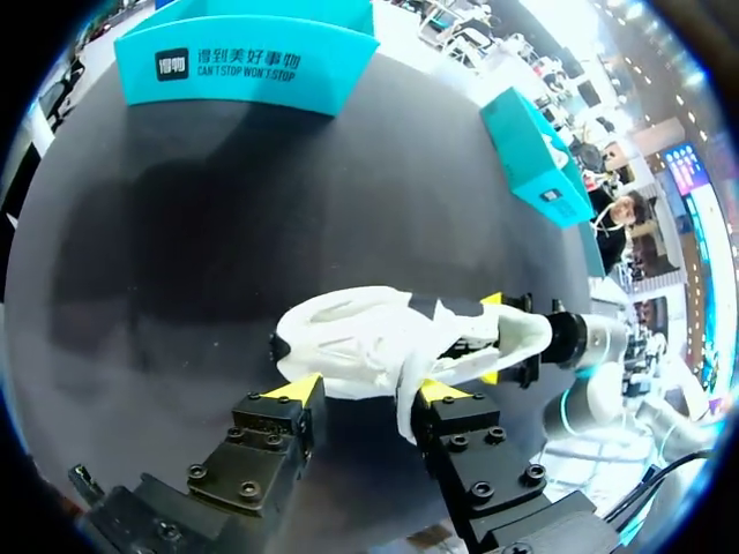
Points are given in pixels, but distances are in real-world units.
* **the point at x=240, y=134 → the point at x=253, y=466 length:** 327 millimeters
* **camera-nearest of the point at x=208, y=102 and the point at x=423, y=149:** the point at x=208, y=102
* **the point at x=550, y=159 depth from viewpoint:** 355 millimeters
